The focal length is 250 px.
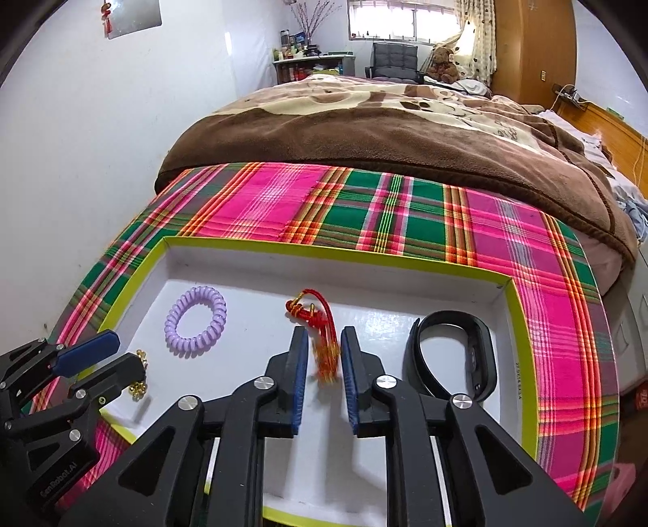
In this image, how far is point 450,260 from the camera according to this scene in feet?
0.61

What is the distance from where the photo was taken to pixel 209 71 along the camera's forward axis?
121.9 cm

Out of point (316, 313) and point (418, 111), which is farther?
point (418, 111)

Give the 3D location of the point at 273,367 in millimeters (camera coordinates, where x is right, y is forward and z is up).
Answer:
(-18, 89, -36)

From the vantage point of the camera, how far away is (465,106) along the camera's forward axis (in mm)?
824

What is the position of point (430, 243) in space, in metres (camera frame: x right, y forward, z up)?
(0.093, 0.200, 0.024)

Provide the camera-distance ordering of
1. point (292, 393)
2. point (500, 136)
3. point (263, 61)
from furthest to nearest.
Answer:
point (263, 61)
point (500, 136)
point (292, 393)

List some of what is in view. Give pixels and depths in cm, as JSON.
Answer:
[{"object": "black wristband", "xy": [457, 356], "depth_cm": 13.4}, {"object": "red tassel charm", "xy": [320, 328], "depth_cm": 15.3}]

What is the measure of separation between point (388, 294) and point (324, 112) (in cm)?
64.7

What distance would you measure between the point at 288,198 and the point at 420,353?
8.15 inches

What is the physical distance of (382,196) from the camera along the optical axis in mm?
251

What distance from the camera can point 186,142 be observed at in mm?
632

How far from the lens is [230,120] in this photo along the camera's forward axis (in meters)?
0.63

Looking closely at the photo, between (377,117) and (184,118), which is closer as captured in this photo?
(377,117)

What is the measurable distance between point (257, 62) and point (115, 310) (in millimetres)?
2478

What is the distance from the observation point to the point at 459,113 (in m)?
0.69

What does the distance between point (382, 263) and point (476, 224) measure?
0.14 meters

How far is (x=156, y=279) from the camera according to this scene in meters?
0.18
